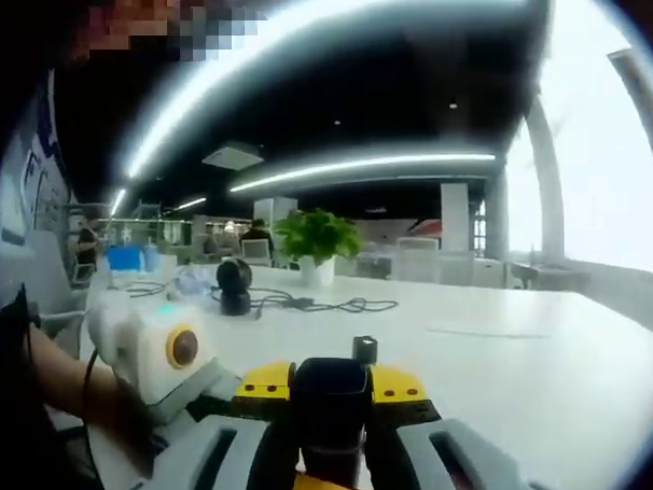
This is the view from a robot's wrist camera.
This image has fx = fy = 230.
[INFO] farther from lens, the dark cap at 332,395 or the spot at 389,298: spot at 389,298
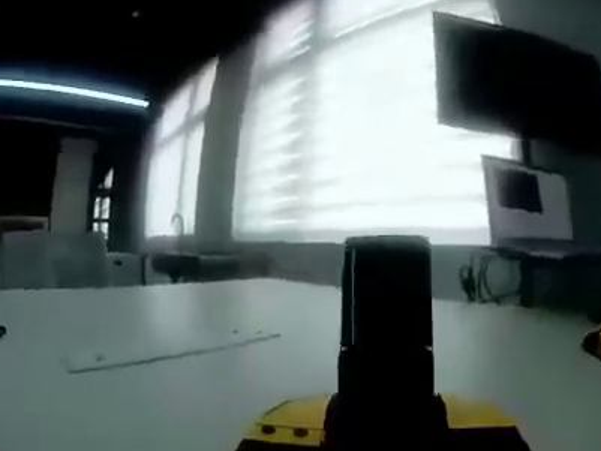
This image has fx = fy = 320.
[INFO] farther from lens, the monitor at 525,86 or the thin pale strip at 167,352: monitor
